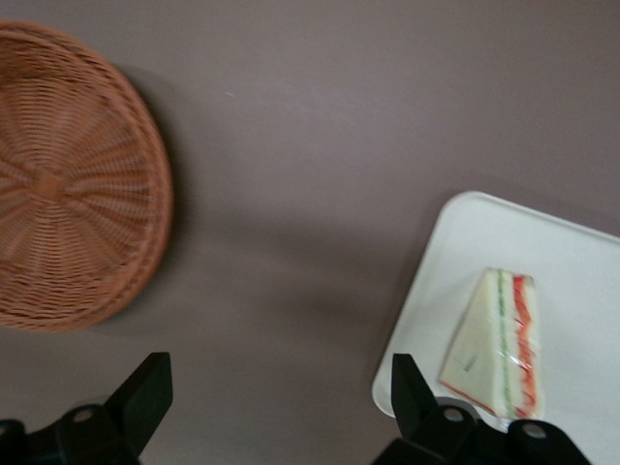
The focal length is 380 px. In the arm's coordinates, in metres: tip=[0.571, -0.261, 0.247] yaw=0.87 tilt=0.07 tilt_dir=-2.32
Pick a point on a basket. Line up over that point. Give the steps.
Basket: pixel (87, 189)
Going straight down, the gripper lands at: (316, 249)
Error right in the image: about -0.237 m
Error up in the image: about 0.068 m
Image right, in the arm's axes = (cos(yaw), sin(yaw)) = (cos(0.87), sin(0.87)) = (0.645, 0.764)
Image up, in the arm's axes = (-sin(yaw), cos(yaw)) = (-0.764, 0.645)
Move = error right * image right + error up * image up = -0.237 * (0.645, 0.764) + 0.068 * (-0.764, 0.645) = (-0.205, -0.137) m
New position = tip + move = (0.571, -0.261) + (-0.205, -0.137) = (0.366, -0.398) m
Length of the move = sqrt((-0.205)^2 + (-0.137)^2) = 0.247 m
Already lined up (within 0.02 m)? 0.247 >= 0.02, so no
